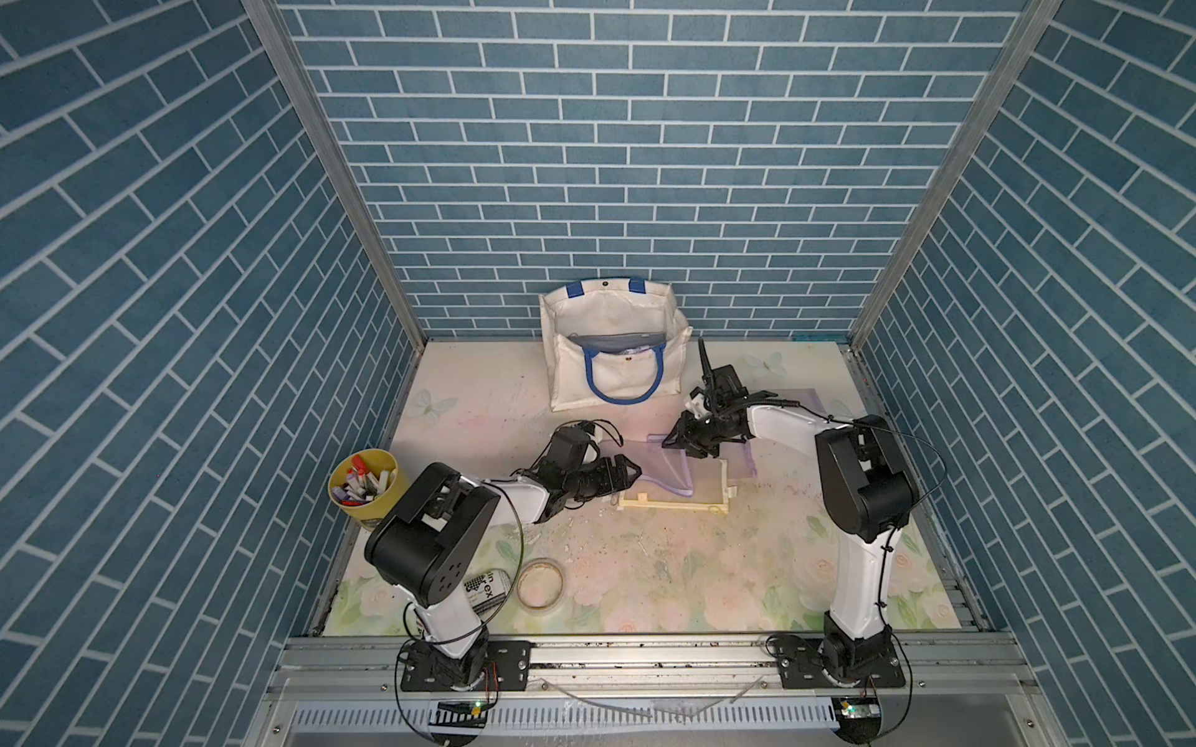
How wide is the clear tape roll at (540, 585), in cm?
9.2
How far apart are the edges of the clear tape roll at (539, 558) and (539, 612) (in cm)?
9.1
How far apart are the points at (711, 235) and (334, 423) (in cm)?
88.1
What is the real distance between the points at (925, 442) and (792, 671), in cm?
57.6
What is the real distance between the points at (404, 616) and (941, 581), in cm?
91.2
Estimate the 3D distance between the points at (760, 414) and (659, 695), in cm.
47.6
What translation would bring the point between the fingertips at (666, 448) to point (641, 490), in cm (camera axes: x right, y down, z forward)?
-5.5, 8.2, -3.7
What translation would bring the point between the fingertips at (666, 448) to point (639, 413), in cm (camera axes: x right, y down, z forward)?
-5.5, -6.8, 9.5
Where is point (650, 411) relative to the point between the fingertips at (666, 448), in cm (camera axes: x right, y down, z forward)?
-3.0, -7.3, 10.2
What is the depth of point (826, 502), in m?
0.583
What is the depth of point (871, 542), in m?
0.567
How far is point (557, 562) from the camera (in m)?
0.857
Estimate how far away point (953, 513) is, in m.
0.926
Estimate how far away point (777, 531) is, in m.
0.905
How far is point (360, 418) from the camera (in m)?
1.001
